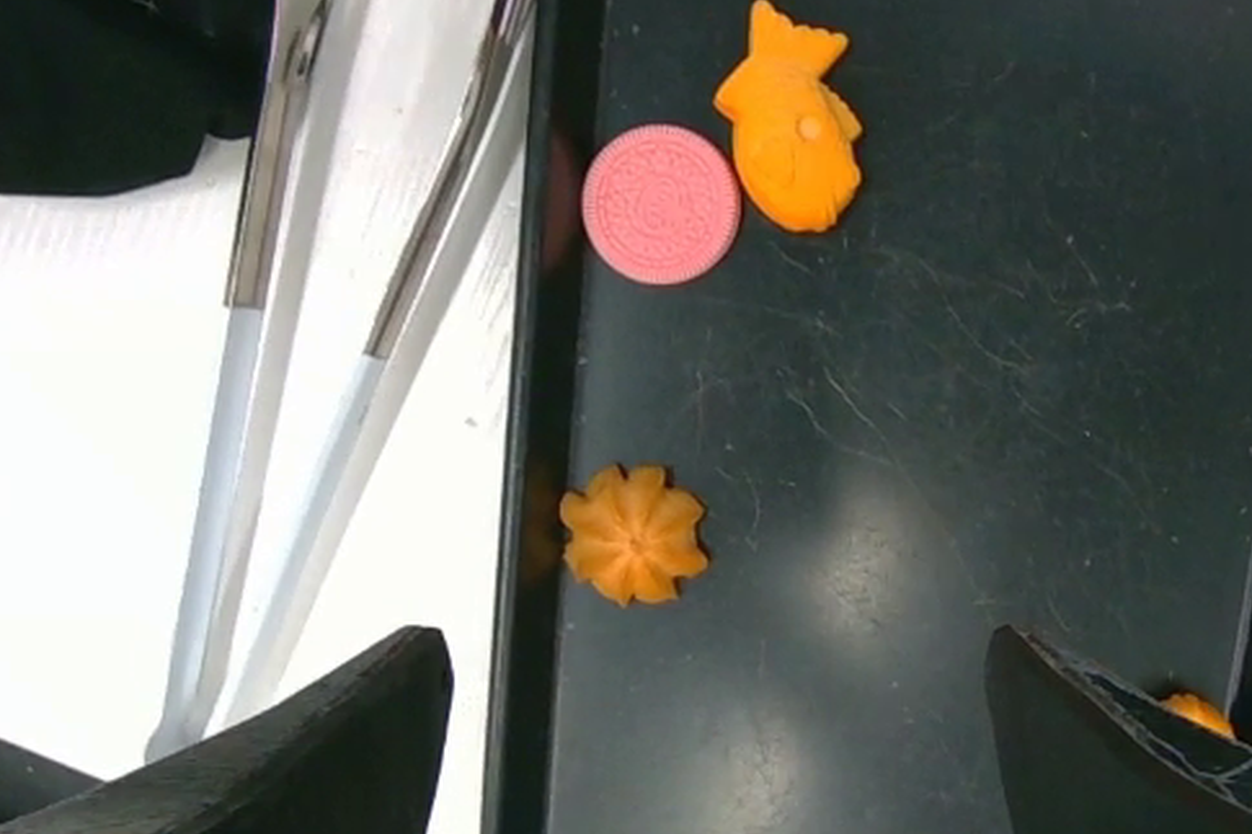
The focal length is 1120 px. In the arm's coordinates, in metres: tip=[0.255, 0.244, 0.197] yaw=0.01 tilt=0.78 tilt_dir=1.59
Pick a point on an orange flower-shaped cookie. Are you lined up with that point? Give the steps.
Orange flower-shaped cookie: at (631, 517)
Where the gripper would land if lowered vertically: (724, 509)
Error right in the image ≈ -0.027 m
Error up in the image ≈ -0.002 m
Image right, in the arm's axes = (cos(yaw), sin(yaw)) = (cos(0.01), sin(0.01)) = (1.000, 0.010)
Image up, in the arm's axes = (-sin(yaw), cos(yaw)) = (-0.010, 1.000)
Move = error right × image right + error up × image up = -0.027 × (1.000, 0.010) + (-0.002) × (-0.010, 1.000) = (-0.027, -0.002) m
Target = tip + move = (0.255, 0.244) + (-0.027, -0.002) = (0.228, 0.242) m
Distance to move = √((-0.027)² + (-0.002)²) = 0.027 m
Lined up (within 0.02 m)? 0.027 ≥ 0.02, so no
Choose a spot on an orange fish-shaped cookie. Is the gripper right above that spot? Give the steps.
Orange fish-shaped cookie: at (798, 127)
Where the gripper would land if lowered vertically: (724, 509)
Error right in the image ≈ 0.021 m
Error up in the image ≈ 0.107 m
Image right, in the arm's axes = (cos(yaw), sin(yaw)) = (cos(0.01), sin(0.01)) = (1.000, 0.010)
Image up, in the arm's axes = (-sin(yaw), cos(yaw)) = (-0.010, 1.000)
Move = error right × image right + error up × image up = 0.021 × (1.000, 0.010) + 0.107 × (-0.010, 1.000) = (0.020, 0.107) m
Target = tip + move = (0.255, 0.244) + (0.020, 0.107) = (0.275, 0.351) m
Distance to move = √(0.020² + 0.107²) = 0.109 m
Lined up (within 0.02 m)? 0.109 ≥ 0.02, so no
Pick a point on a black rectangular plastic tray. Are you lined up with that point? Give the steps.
Black rectangular plastic tray: at (1002, 401)
Where the gripper would land if lowered vertically: (724, 509)
Error right in the image ≈ 0.083 m
Error up in the image ≈ 0.032 m
Image right, in the arm's axes = (cos(yaw), sin(yaw)) = (cos(0.01), sin(0.01)) = (1.000, 0.010)
Image up, in the arm's axes = (-sin(yaw), cos(yaw)) = (-0.010, 1.000)
Move = error right × image right + error up × image up = 0.083 × (1.000, 0.010) + 0.032 × (-0.010, 1.000) = (0.083, 0.033) m
Target = tip + move = (0.255, 0.244) + (0.083, 0.033) = (0.338, 0.277) m
Distance to move = √(0.083² + 0.033²) = 0.089 m
Lined up (within 0.02 m)? 0.089 ≥ 0.02, so no
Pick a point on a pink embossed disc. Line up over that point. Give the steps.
Pink embossed disc: at (662, 192)
Where the gripper would land if lowered vertically: (724, 509)
Error right in the image ≈ -0.018 m
Error up in the image ≈ 0.091 m
Image right, in the arm's axes = (cos(yaw), sin(yaw)) = (cos(0.01), sin(0.01)) = (1.000, 0.010)
Image up, in the arm's axes = (-sin(yaw), cos(yaw)) = (-0.010, 1.000)
Move = error right × image right + error up × image up = -0.018 × (1.000, 0.010) + 0.091 × (-0.010, 1.000) = (-0.019, 0.091) m
Target = tip + move = (0.255, 0.244) + (-0.019, 0.091) = (0.236, 0.335) m
Distance to move = √((-0.019)² + 0.091²) = 0.093 m
Lined up to begin with (within 0.02 m)? 0.093 ≥ 0.02, so no
